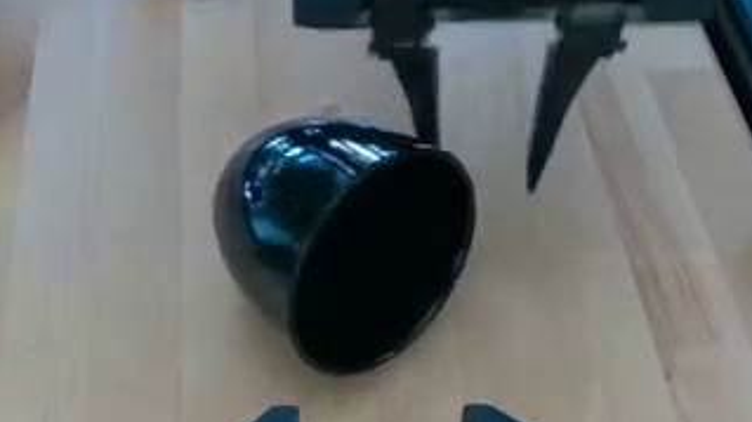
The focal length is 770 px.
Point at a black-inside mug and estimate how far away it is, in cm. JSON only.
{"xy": [342, 199], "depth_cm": 30.0}
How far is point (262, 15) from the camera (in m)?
0.498
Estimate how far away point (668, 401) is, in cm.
36.5
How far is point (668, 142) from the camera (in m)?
0.439
